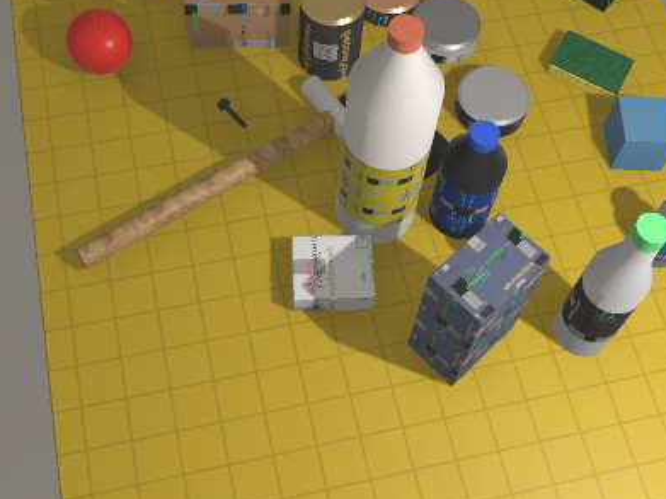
Measured from the camera, the sponge seen at (x=590, y=67) sits behind the point at (x=344, y=145) by twenty-one centimetres.
The cube seen at (x=641, y=133) and the bottle seen at (x=387, y=133) differ in depth, and the closer of them is the bottle.
Measured from the camera, the point at (x=595, y=183) is one hundred twelve centimetres away.
From the look of it, the point at (x=564, y=281) is one hundred six centimetres from the camera.
In this photo, of the point at (x=329, y=75) and the point at (x=84, y=409), the more distant one is the point at (x=329, y=75).
